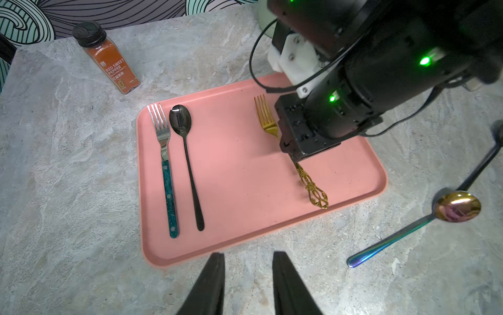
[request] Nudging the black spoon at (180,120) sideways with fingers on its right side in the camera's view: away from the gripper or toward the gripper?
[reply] away from the gripper
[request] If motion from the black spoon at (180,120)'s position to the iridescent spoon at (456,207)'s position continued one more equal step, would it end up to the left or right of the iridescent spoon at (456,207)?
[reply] right
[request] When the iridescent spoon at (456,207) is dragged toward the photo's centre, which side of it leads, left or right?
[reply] left
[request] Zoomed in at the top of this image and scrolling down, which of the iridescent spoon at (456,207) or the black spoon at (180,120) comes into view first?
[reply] the black spoon
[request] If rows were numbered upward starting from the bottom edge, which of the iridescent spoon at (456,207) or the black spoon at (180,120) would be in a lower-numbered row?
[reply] the iridescent spoon
